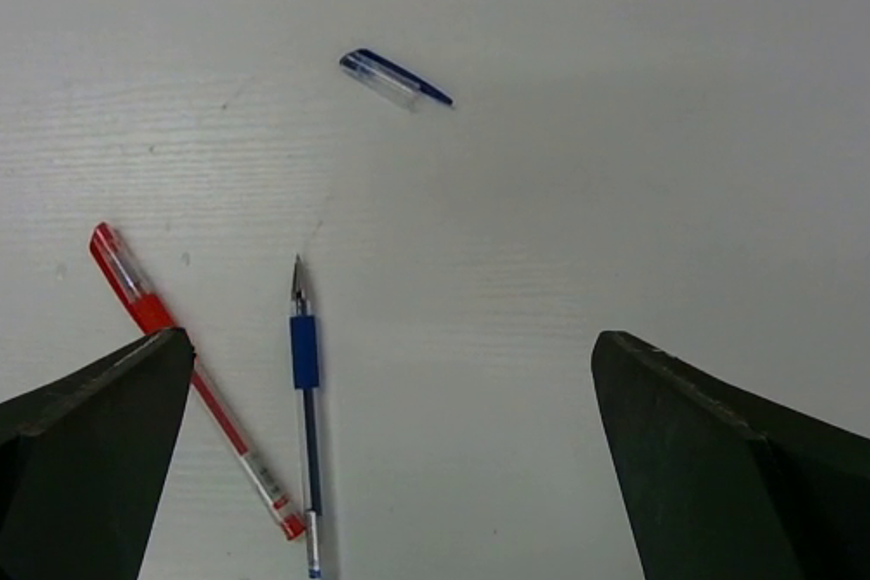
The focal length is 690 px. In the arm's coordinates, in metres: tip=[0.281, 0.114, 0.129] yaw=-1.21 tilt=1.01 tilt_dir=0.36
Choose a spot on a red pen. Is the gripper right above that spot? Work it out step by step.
Red pen: at (122, 269)
Where the gripper would land: (393, 351)
Gap right in the image ≈ -0.111 m
Gap up in the image ≈ 0.034 m
Image right, in the arm's axes = (cos(yaw), sin(yaw)) = (cos(-1.21), sin(-1.21)) = (0.353, -0.936)
Image up, in the arm's axes = (-sin(yaw), cos(yaw)) = (0.936, 0.353)
Move = gap right × image right + gap up × image up = -0.111 × (0.353, -0.936) + 0.034 × (0.936, 0.353) = (-0.007, 0.116) m
New position = tip + move = (0.281, 0.114) + (-0.007, 0.116) = (0.274, 0.230) m
Distance to move = √((-0.007)² + 0.116²) = 0.116 m
Lined up (within 0.02 m)? 0.116 ≥ 0.02, so no
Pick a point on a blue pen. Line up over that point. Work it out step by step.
Blue pen: at (302, 322)
Where the gripper would land: (393, 351)
Gap right in the image ≈ -0.036 m
Gap up in the image ≈ 0.012 m
Image right, in the arm's axes = (cos(yaw), sin(yaw)) = (cos(-1.21), sin(-1.21)) = (0.353, -0.936)
Image up, in the arm's axes = (-sin(yaw), cos(yaw)) = (0.936, 0.353)
Move = gap right × image right + gap up × image up = -0.036 × (0.353, -0.936) + 0.012 × (0.936, 0.353) = (-0.001, 0.038) m
New position = tip + move = (0.281, 0.114) + (-0.001, 0.038) = (0.280, 0.152) m
Distance to move = √((-0.001)² + 0.038²) = 0.038 m
Lined up already (within 0.02 m)? 0.038 ≥ 0.02, so no
